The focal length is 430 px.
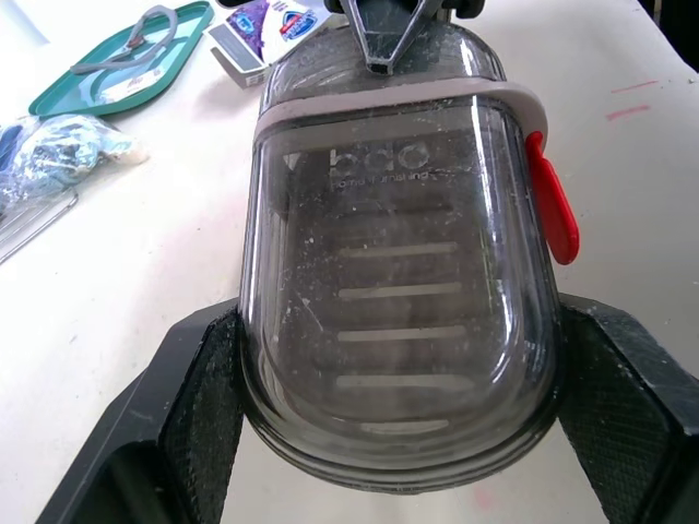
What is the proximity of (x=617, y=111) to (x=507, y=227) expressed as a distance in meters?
0.196

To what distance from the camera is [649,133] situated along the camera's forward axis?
0.688 ft

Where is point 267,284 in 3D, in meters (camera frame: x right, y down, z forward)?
(-0.017, 0.004, 0.087)

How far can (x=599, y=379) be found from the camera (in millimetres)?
70

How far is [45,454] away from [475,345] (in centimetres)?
25.9

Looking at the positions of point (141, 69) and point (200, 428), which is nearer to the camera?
point (200, 428)

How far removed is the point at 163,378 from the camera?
65 millimetres

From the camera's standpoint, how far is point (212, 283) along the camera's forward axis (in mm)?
257

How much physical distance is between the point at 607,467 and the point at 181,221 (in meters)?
0.297

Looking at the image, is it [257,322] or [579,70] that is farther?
[579,70]

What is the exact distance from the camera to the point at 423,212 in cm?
8.4

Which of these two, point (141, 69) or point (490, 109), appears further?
point (141, 69)

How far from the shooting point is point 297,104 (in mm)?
95

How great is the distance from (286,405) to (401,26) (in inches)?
3.41

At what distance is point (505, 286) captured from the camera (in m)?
0.077

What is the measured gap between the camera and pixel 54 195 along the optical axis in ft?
1.301

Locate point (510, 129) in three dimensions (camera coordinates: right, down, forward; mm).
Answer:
(33, -28, 90)
